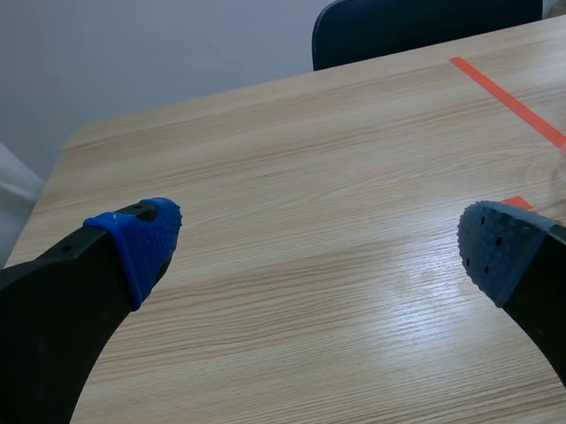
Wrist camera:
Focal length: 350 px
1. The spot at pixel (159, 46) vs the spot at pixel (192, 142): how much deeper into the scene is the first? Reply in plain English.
Around 0.36m, I think.
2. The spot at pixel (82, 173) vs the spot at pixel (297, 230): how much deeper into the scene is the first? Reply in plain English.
Around 0.13m, I think.
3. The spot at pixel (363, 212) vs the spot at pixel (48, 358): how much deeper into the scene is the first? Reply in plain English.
Around 0.30m, I think.
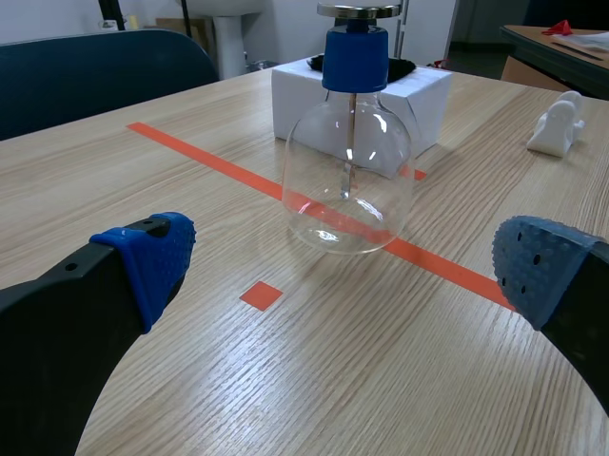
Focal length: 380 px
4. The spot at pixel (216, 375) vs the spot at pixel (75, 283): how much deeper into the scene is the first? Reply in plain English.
Around 0.12m, I think.
